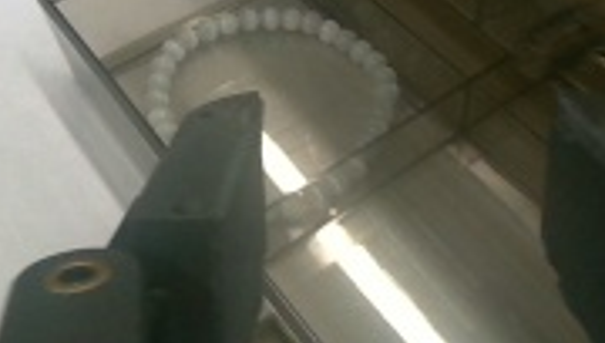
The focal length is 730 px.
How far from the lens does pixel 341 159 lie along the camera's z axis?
0.17m

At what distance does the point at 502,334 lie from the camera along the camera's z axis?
0.483 feet

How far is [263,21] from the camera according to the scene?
7.95 inches

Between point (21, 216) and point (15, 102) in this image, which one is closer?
point (21, 216)

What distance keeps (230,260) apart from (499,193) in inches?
4.08

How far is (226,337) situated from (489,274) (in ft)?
0.30

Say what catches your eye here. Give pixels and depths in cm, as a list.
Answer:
- open drawer [146,42]: 19.6 cm

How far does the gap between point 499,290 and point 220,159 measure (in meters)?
0.09

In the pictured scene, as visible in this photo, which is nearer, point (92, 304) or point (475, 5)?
point (92, 304)

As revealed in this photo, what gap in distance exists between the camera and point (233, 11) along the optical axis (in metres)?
0.20

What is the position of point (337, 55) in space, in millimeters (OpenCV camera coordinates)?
(10, -31, 197)

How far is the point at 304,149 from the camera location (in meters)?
0.18

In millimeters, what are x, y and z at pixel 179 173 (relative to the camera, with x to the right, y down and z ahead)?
(-14, 0, 85)

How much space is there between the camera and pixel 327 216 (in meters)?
0.17

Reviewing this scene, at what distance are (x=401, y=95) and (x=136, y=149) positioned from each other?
6.7cm

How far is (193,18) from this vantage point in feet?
0.65

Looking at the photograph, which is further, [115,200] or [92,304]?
[115,200]

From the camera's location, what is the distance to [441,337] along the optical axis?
0.15 metres
